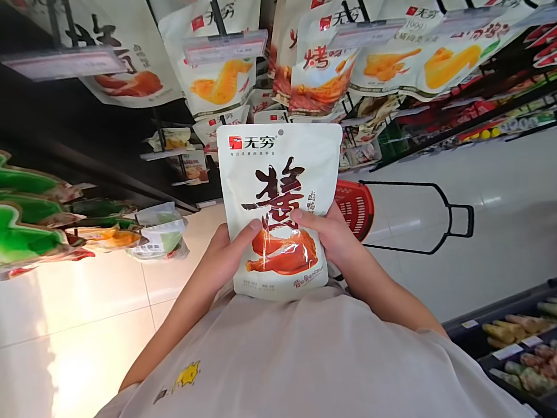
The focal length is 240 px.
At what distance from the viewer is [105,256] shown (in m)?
1.553

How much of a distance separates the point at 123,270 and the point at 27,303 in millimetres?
467

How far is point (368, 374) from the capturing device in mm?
207

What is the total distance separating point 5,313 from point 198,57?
1.911 meters

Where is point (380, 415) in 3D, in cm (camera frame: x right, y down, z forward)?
(7.9, 15.9, 18.2)

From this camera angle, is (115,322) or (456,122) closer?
(456,122)

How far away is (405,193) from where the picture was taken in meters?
1.529

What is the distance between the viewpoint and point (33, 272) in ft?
4.348

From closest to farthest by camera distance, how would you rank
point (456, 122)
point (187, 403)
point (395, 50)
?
point (187, 403) → point (395, 50) → point (456, 122)

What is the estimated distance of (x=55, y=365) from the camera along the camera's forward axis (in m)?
1.326

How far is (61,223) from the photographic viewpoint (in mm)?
404

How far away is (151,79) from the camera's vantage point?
0.471 m

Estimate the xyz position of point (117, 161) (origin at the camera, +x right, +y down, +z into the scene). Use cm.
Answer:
(-43.9, -12.8, 64.7)

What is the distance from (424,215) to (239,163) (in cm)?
139.3

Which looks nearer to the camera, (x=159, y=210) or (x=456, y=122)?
(x=159, y=210)

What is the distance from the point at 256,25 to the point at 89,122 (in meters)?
0.429

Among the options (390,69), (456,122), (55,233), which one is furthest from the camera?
(456,122)

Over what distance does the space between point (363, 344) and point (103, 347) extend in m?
1.896

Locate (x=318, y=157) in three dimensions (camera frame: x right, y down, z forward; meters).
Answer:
(0.056, -0.071, 0.329)

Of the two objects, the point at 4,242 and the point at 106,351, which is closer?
the point at 4,242

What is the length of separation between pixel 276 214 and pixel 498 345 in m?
2.249

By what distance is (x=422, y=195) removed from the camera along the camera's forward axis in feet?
4.511

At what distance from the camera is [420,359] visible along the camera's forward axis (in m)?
0.230
